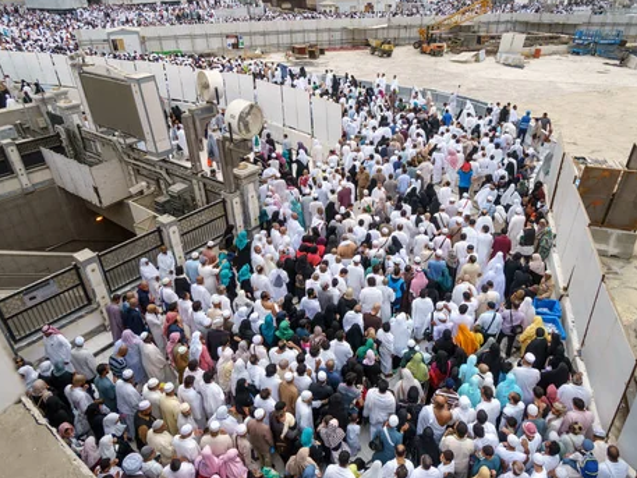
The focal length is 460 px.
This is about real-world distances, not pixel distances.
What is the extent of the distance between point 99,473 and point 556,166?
1073 cm

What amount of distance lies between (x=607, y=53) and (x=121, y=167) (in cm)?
3438

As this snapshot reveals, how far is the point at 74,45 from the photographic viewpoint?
27.1 meters

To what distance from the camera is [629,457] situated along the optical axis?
523 centimetres

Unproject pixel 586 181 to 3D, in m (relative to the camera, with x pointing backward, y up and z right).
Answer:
(-9.58, 1.22, 5.70)

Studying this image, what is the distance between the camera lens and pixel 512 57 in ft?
97.9

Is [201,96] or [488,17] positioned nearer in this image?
[201,96]

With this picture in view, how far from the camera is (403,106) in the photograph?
16907 mm

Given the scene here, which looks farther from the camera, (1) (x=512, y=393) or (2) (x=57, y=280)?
(2) (x=57, y=280)

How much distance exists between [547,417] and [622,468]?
952 mm

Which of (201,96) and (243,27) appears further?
(243,27)

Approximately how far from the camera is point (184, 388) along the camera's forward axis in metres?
5.85

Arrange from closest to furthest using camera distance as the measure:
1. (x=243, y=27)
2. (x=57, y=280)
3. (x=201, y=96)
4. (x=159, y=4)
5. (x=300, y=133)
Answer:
(x=57, y=280) < (x=201, y=96) < (x=300, y=133) < (x=243, y=27) < (x=159, y=4)

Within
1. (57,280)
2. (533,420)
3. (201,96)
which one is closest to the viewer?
(533,420)

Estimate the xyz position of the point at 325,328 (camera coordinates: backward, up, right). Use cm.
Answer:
(-699, -134, 11)

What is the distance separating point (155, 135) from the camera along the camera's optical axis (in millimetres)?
10635

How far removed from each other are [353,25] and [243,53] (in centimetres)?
1023

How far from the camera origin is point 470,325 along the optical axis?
665 centimetres

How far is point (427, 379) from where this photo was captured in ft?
20.1

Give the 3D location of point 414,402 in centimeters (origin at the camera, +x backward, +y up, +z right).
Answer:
(-565, -200, 118)

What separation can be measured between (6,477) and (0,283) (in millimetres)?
8610

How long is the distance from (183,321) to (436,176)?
7.85m

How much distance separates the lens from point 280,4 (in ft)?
182
